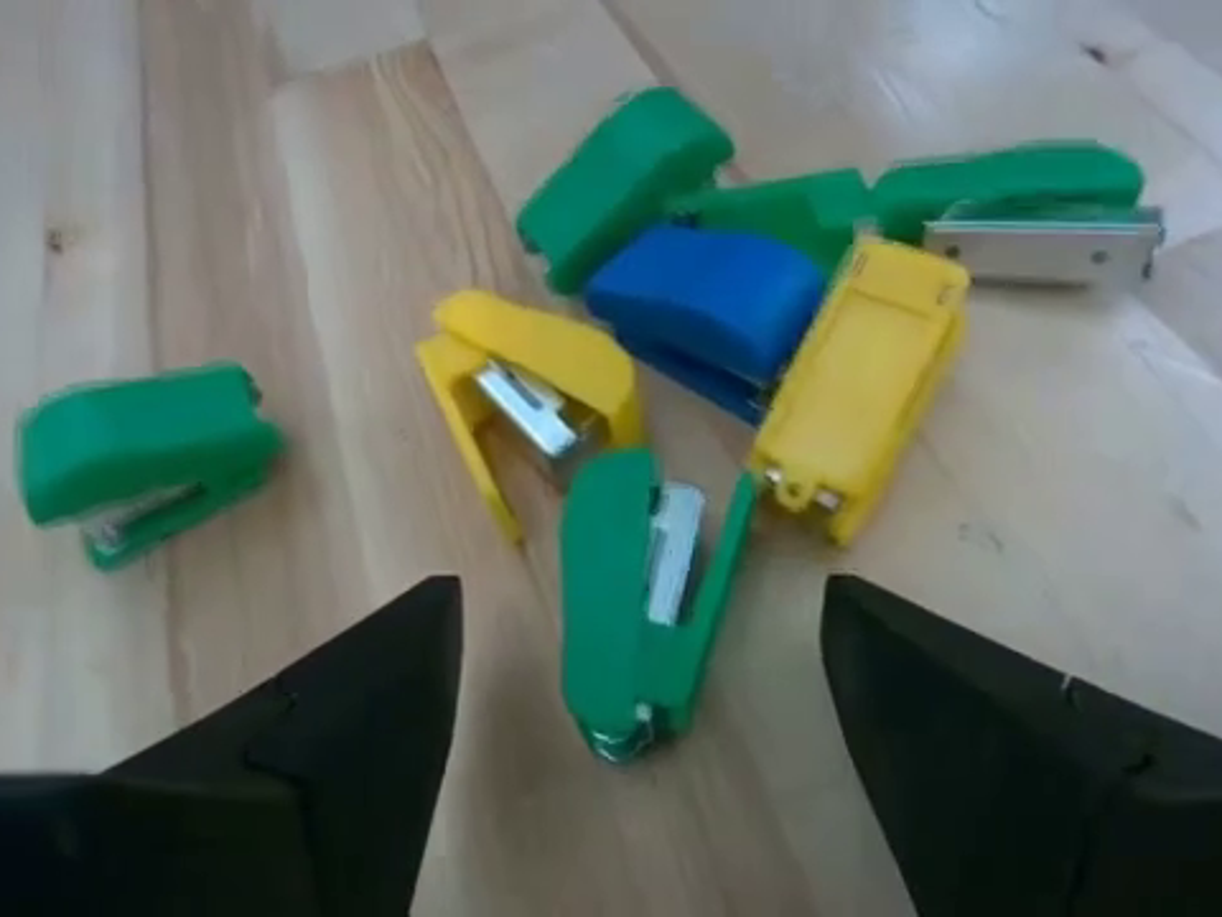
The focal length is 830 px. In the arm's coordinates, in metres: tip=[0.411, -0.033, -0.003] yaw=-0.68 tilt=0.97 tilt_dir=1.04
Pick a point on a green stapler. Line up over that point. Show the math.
Green stapler: pixel (630, 599)
Spot straight below the gripper: (649, 610)
Gap right in the picture ≈ -0.002 m
Gap up in the picture ≈ -0.003 m
Picture right, in the arm's axes = (cos(yaw), sin(yaw)) = (cos(-0.68), sin(-0.68)) = (0.778, -0.629)
Picture up, in the arm's axes = (-sin(yaw), cos(yaw)) = (0.629, 0.778)
Move = gap right × picture right + gap up × picture up = -0.002 × (0.778, -0.629) + (-0.003) × (0.629, 0.778) = (-0.003, -0.001) m
New position = tip + move = (0.411, -0.033) + (-0.003, -0.001) = (0.408, -0.034) m
Length of the move = √((-0.003)² + (-0.001)²) = 0.003 m
Already lined up (within 0.02 m)? 0.003 < 0.02, so yes
